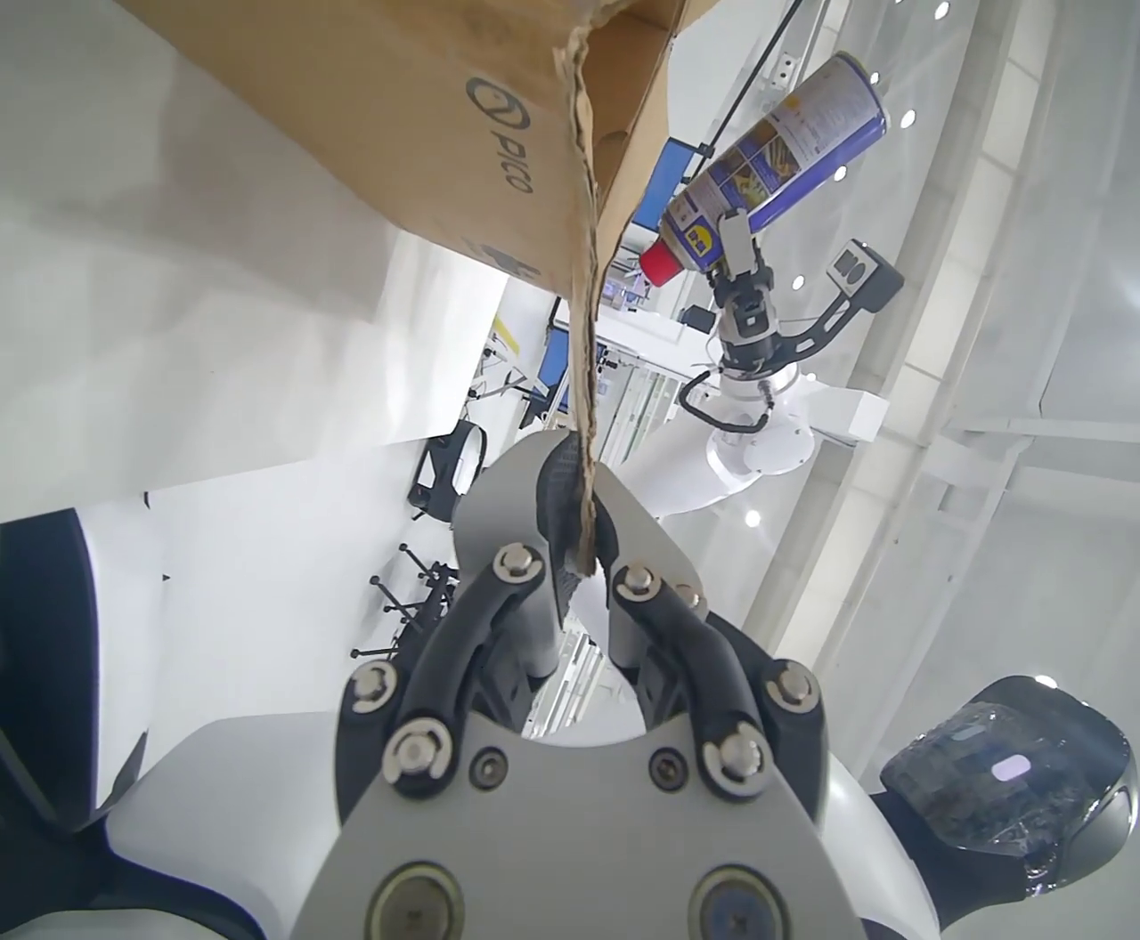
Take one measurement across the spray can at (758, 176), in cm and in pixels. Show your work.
Physical size ≈ 6.1 cm
Endpoints: (733, 145), (785, 210)
Size in pixels = √((785 − 733)² + (210 − 145)²) = 83 px
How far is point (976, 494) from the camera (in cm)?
424.4
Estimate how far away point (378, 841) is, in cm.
5.2
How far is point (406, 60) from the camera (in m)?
0.109
